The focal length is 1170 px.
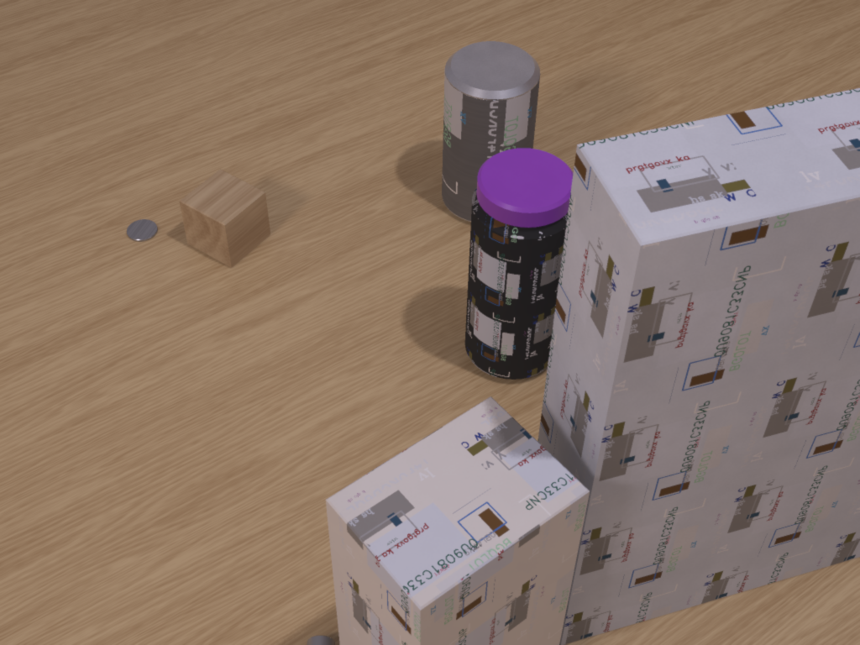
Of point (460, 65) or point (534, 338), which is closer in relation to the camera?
point (534, 338)

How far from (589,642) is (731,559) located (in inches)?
3.57

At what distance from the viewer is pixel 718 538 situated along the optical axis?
1.997ft

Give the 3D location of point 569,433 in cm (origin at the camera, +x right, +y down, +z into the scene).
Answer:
(6.5, 5.2, 54.5)

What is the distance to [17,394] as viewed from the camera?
0.760 metres

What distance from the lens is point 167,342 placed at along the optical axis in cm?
79.2

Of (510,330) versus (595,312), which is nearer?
(595,312)

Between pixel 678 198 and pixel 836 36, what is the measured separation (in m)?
0.702

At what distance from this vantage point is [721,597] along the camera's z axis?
2.180 ft

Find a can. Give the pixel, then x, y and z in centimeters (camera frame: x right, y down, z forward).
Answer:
(485, 114), at (3.7, -14.2, 79.4)

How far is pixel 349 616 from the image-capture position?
558 mm

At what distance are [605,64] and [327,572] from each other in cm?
54.4

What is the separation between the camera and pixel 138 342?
0.792 meters

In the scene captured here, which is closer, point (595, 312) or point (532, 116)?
point (595, 312)

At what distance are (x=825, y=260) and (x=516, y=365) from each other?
0.316 metres

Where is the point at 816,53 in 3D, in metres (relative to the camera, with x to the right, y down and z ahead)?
(0.341, -0.237, 1.028)

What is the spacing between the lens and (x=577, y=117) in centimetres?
96.3

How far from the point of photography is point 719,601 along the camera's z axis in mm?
664
